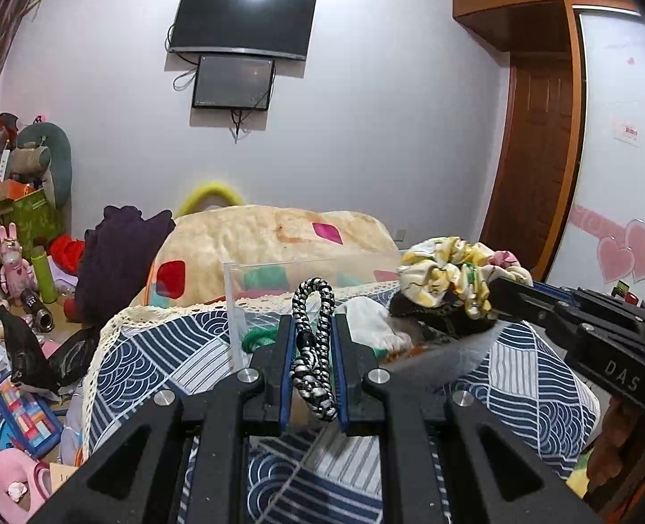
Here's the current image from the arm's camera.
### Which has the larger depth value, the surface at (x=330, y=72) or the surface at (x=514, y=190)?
That's the surface at (x=514, y=190).

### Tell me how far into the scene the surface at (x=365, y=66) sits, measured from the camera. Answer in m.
Close to 1.34 m.

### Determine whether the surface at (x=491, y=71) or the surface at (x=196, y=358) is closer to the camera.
The surface at (x=196, y=358) sits closer.

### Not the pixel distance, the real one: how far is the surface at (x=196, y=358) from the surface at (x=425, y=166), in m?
Best guess: 1.94 m.

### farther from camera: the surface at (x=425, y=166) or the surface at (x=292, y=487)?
The surface at (x=425, y=166) is further away.

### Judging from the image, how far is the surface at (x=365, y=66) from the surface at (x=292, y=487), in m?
1.81 m

